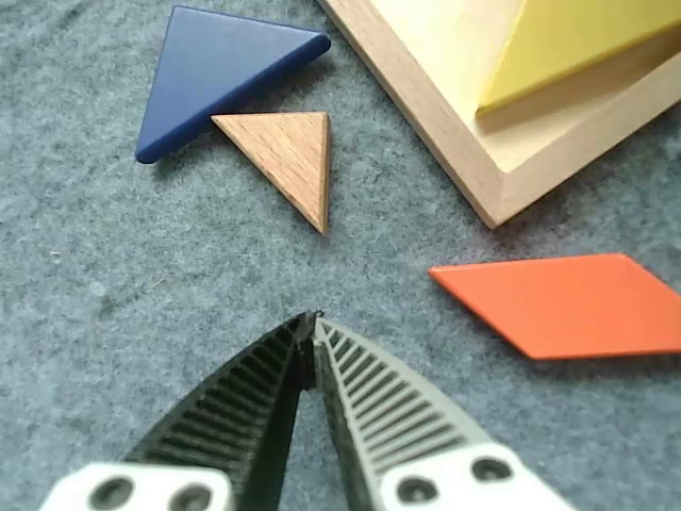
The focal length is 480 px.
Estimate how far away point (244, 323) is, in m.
0.14
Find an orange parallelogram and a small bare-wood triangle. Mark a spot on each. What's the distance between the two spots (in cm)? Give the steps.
Orange parallelogram: at (564, 303), depth: about 11.9 cm
Small bare-wood triangle: at (281, 154), depth: about 13.3 cm
Difference in the image plane: about 8.2 cm
Depth difference = 13.3 - 11.9 = 1.4 cm
Distance = sqrt(difference in the image plane^2 + depth difference^2) = sqrt(8.2^2 + 1.4^2) = 8.3 cm
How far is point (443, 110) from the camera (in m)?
0.13
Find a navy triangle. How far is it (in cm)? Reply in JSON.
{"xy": [218, 68], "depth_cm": 13.7}
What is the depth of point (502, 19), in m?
0.13
